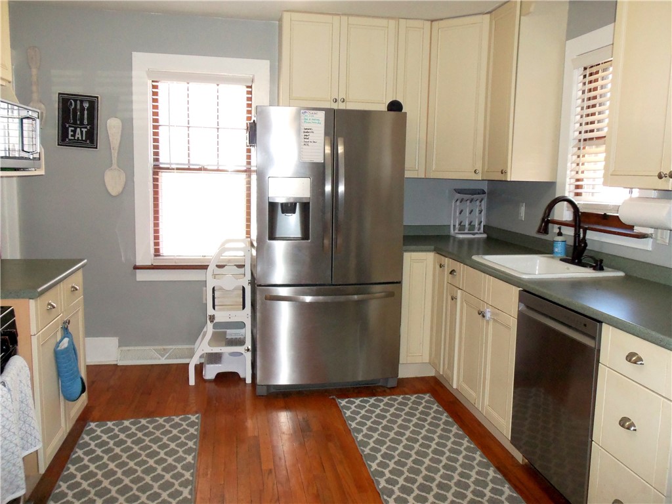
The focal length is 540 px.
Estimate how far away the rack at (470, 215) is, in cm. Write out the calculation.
Edges: (467, 188), (467, 237)
Physical size ≈ 38.0 cm
Apparent size = 237 − 188 = 49 px
Depth = focal length × physical size / apparent size = 540 × 38.0 / 49 = 418.8 cm
